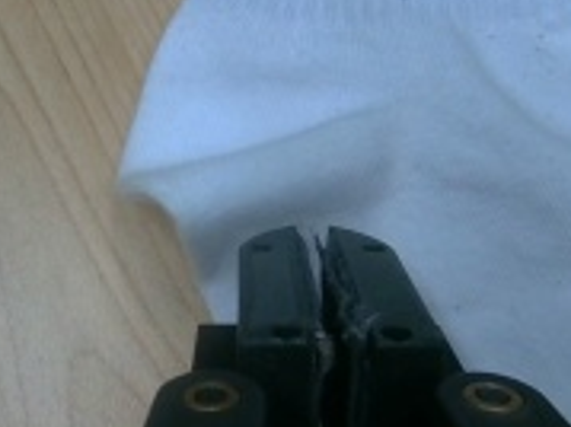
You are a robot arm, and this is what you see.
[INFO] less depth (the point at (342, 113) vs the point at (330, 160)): The point at (330, 160).
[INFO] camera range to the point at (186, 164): 12 cm.
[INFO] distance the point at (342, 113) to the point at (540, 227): 4 cm.
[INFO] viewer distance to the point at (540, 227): 12 cm.
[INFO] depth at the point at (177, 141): 12 cm.
